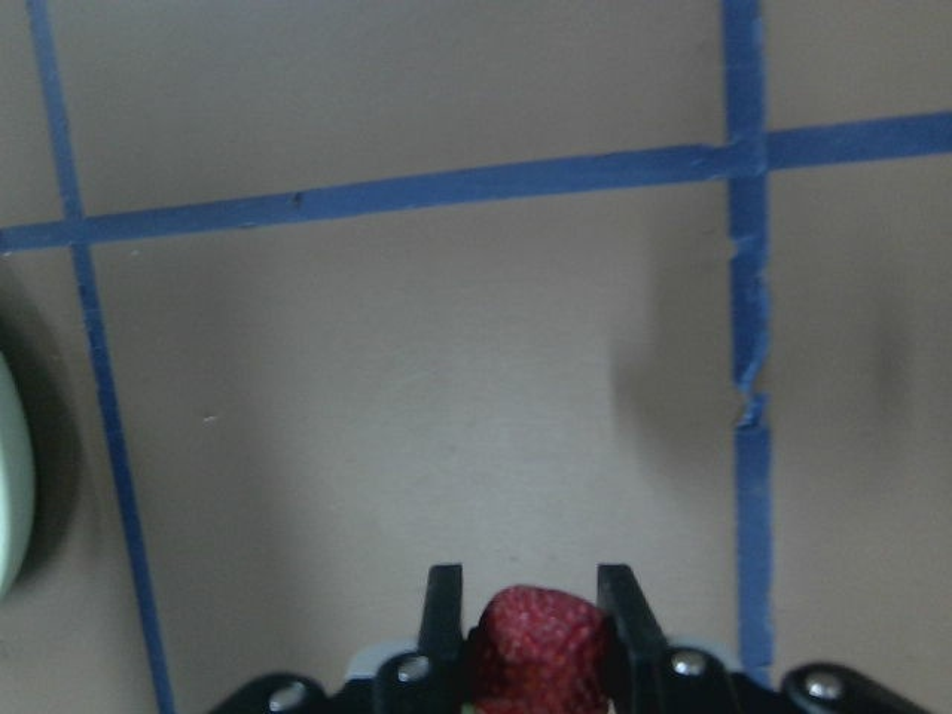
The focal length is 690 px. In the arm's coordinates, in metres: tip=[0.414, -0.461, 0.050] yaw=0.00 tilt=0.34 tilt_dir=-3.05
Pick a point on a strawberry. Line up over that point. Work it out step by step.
Strawberry: pixel (537, 647)
Going straight down, the gripper lands at: (531, 607)
Error right in the picture ≈ 0.008 m
Error up in the picture ≈ 0.006 m (measured parallel to the ground, though from here the point appears below the landing spot)
Picture right, in the arm's axes = (cos(yaw), sin(yaw)) = (cos(0.00), sin(0.00)) = (1.000, 0.000)
Picture up, in the arm's axes = (-sin(yaw), cos(yaw)) = (0.000, 1.000)
Move = error right × picture right + error up × picture up = 0.008 × (1.000, 0.000) + 0.006 × (0.000, 1.000) = (0.008, 0.006) m
Goal = tip + move = (0.414, -0.461) + (0.008, 0.006) = (0.422, -0.455) m
Length of the move = √(0.008² + 0.006²) = 0.010 m
Already lined up (within 0.02 m)? 0.010 < 0.02, so yes
